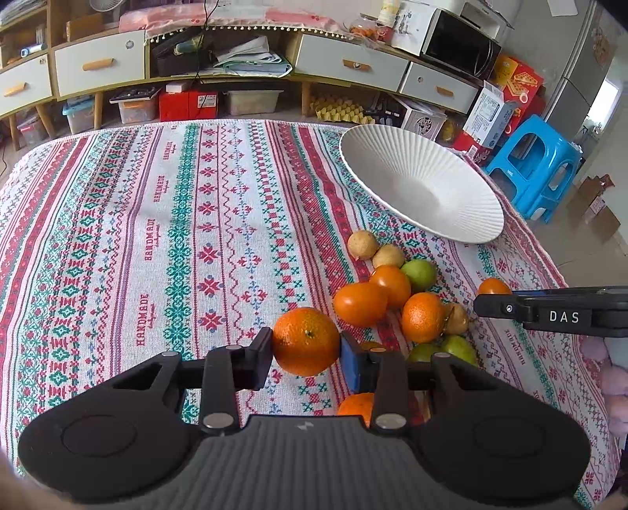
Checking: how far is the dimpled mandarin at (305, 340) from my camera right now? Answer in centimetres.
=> Depth: 13.5 centimetres.
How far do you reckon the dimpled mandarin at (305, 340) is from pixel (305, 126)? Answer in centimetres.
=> The distance is about 32.9 centimetres.
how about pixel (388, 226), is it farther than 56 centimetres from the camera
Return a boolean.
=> False
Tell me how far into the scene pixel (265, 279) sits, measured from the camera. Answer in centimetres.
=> That's 21.5 centimetres.
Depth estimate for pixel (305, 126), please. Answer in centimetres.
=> About 37.1 centimetres from the camera.
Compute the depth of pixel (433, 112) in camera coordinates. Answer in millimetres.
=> Around 1172 millimetres.
